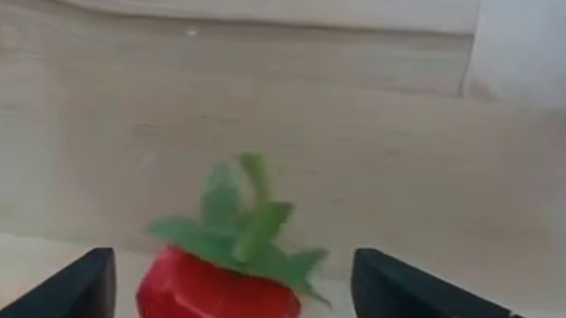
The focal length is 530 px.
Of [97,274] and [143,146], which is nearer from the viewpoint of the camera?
[97,274]

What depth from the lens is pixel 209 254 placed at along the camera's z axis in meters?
0.119

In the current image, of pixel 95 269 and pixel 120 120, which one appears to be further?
pixel 120 120

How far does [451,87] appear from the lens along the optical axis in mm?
123

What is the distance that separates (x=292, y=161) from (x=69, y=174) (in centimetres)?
5.5

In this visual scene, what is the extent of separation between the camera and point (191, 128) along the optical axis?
12.4 cm

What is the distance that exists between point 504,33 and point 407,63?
0.020 meters

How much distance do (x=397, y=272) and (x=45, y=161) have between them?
0.086 meters

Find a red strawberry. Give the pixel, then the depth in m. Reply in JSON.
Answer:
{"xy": [217, 317], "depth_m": 0.110}

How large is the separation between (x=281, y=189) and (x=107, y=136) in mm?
44

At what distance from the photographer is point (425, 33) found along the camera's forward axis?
0.121 metres

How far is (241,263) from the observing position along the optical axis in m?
0.121

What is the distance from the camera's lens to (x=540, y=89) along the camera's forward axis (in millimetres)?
124

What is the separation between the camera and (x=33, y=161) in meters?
0.125

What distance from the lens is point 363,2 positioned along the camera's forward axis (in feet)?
0.393

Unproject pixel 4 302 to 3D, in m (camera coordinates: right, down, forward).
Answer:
(-0.075, 0.039, 0.131)

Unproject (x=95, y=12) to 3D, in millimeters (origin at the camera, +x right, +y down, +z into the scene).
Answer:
(-43, -34, 119)
